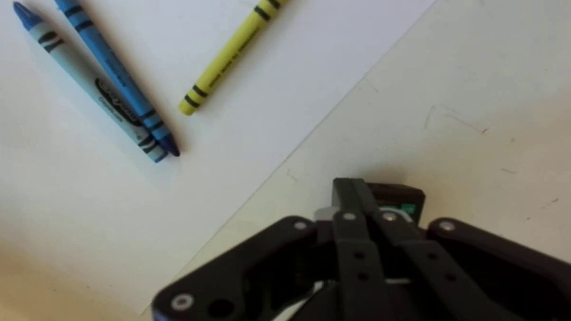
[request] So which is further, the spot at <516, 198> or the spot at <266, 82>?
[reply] The spot at <516, 198>
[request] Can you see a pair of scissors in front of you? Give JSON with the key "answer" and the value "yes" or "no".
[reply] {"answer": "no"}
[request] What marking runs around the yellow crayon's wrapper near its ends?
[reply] Black bands
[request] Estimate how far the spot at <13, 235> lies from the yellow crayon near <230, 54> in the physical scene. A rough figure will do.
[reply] 17 cm
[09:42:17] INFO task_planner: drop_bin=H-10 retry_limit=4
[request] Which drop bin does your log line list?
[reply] The log line lists drop bin H-10.
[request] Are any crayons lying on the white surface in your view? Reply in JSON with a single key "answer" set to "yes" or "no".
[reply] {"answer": "yes"}
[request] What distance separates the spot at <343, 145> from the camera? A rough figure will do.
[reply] 18 cm
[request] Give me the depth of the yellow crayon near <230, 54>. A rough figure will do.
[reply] 16 cm
